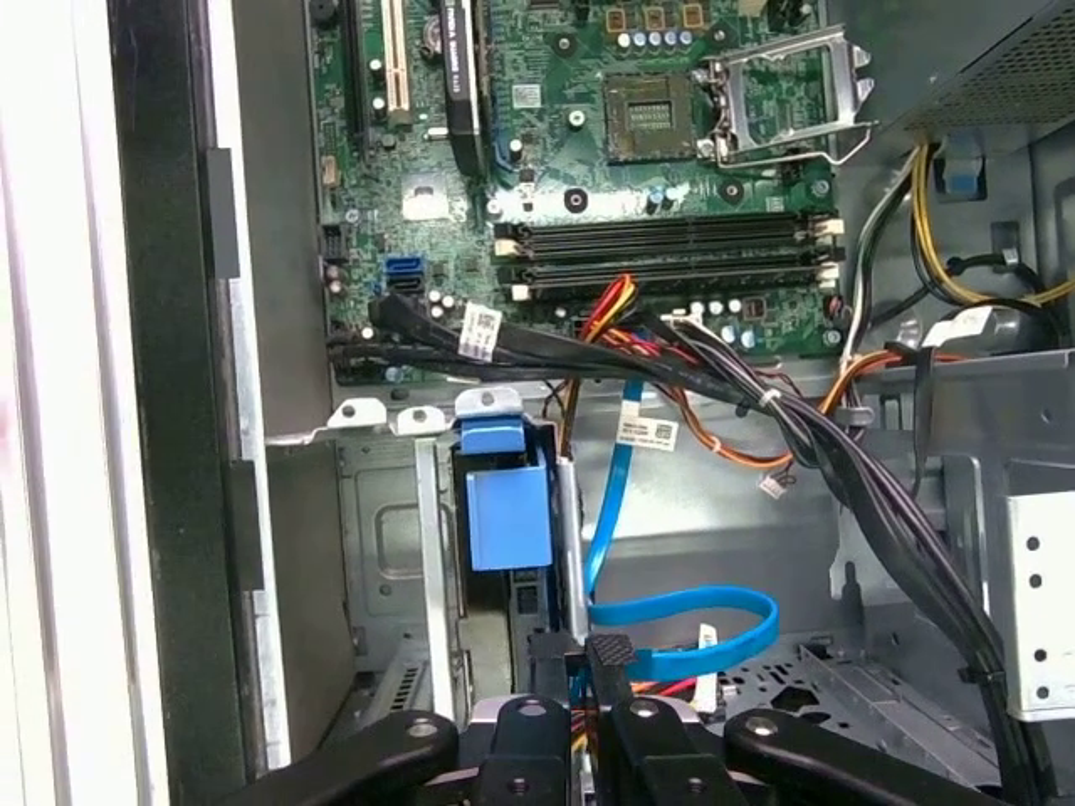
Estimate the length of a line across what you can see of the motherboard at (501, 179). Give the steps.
Real size ≈ 24.4 cm
Endpoints: (318, 179), (832, 179)
Size in pixels = 832 - 318 = 514 px
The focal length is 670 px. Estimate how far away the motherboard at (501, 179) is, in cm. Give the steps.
Depth = focal length · real size / size in pixels = 670 · 24.4 / 514 = 31.8 cm
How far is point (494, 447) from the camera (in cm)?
17.1
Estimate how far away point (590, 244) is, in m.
0.31
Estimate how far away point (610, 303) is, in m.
0.25
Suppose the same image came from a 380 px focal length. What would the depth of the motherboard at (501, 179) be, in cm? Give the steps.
Depth = focal length · real size / size in pixels = 380 · 24.4 / 514 = 18.0 cm
